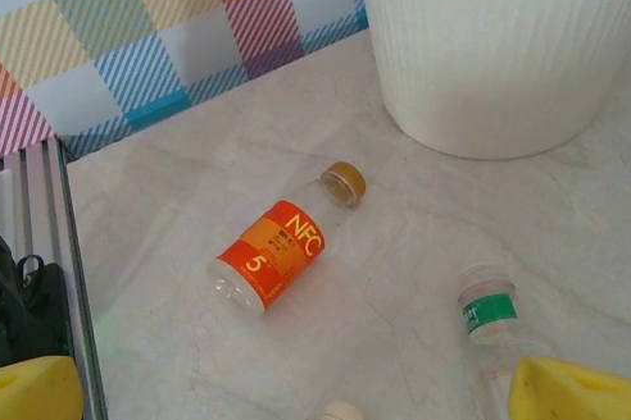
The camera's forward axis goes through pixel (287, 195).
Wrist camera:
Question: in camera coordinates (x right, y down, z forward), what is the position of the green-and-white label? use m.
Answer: (0.139, 0.076, 0.338)

